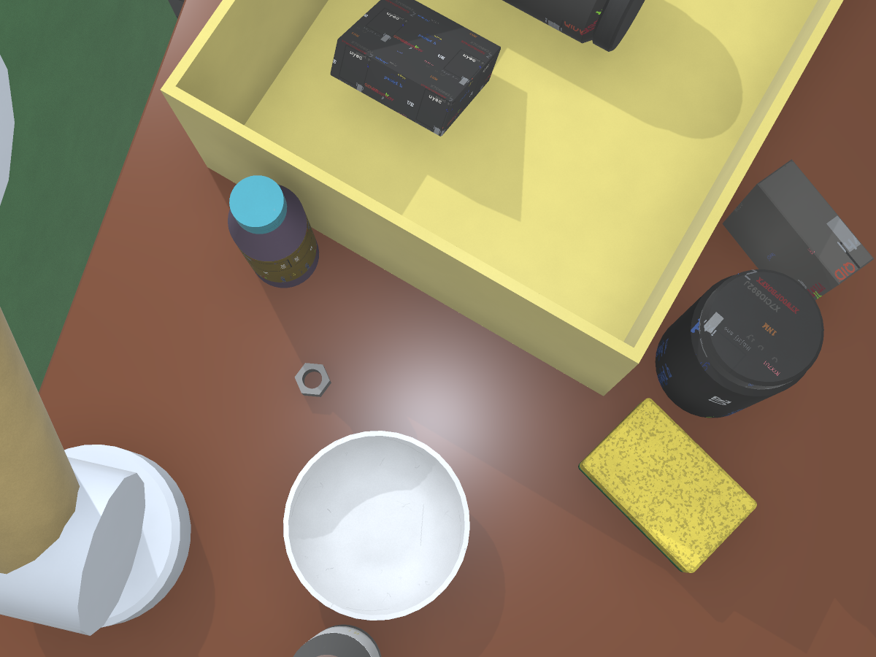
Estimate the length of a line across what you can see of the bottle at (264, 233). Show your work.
Real size: about 4.3 cm
Edge pixels: (238, 247), (305, 214)
Size in the image = sqrt((305 - 238)^2 + (247 - 214)^2) = 75 px
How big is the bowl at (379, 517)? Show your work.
Real size: about 10.9 cm
Edge pixels: (334, 609), (418, 441)
Size in the image = sqrt((418 - 334)^2 + (609 - 441)^2) = 188 px
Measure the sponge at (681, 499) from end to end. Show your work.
Real size: about 9.2 cm
Edge pixels: (612, 430), (723, 541)
Size in the image = sqrt((723 - 612)^2 + (541 - 430)^2) = 157 px
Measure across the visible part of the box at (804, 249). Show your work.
Real size: about 7.4 cm
Edge pixels: (753, 187), (835, 286)
Size in the image = sqrt((835 - 753)^2 + (286 - 187)^2) = 129 px
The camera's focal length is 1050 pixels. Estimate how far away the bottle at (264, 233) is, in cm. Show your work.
Depth = focal length * real size / size in the image = 1050 * 4.3 / 75 = 60.2 cm
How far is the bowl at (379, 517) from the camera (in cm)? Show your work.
Depth = focal length * real size / size in the image = 1050 * 10.9 / 188 = 60.9 cm
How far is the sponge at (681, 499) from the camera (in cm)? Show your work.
Depth = focal length * real size / size in the image = 1050 * 9.2 / 157 = 61.5 cm
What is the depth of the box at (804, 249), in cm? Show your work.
Depth = focal length * real size / size in the image = 1050 * 7.4 / 129 = 60.2 cm
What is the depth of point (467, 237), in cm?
68.3
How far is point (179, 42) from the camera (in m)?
0.714
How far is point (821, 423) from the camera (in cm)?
66.0
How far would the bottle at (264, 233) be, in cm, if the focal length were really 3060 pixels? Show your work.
Depth = focal length * real size / size in the image = 3060 * 4.3 / 75 = 175.4 cm
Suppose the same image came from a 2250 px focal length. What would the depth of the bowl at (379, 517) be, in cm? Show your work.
Depth = focal length * real size / size in the image = 2250 * 10.9 / 188 = 130.5 cm
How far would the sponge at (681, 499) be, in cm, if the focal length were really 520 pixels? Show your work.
Depth = focal length * real size / size in the image = 520 * 9.2 / 157 = 30.5 cm
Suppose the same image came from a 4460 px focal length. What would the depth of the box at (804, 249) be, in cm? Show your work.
Depth = focal length * real size / size in the image = 4460 * 7.4 / 129 = 255.8 cm
